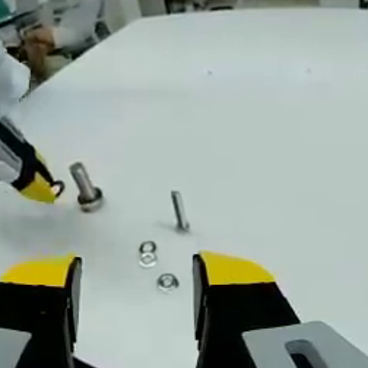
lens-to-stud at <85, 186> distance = 14.9 inches
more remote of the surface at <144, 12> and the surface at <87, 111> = the surface at <144, 12>
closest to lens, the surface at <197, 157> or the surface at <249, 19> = the surface at <197, 157>
